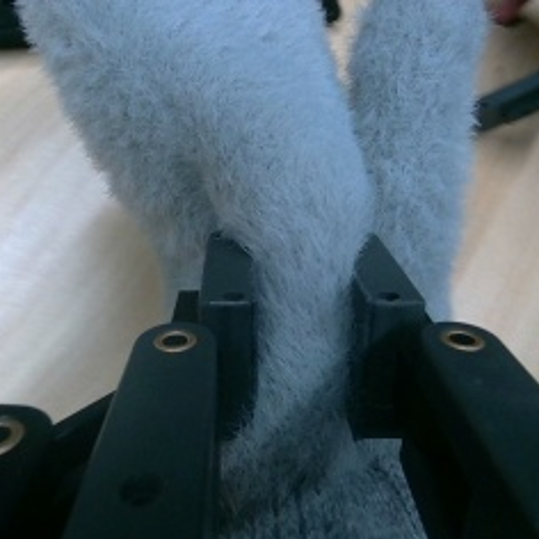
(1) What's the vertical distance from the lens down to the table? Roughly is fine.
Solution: The lens's height over the table is 7 inches.
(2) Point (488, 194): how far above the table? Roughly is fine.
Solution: Relative to the table, the height of point (488, 194) is 0 inches.
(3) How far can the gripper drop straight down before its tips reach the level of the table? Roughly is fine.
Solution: The tool tip's height over the table is 3 inches.
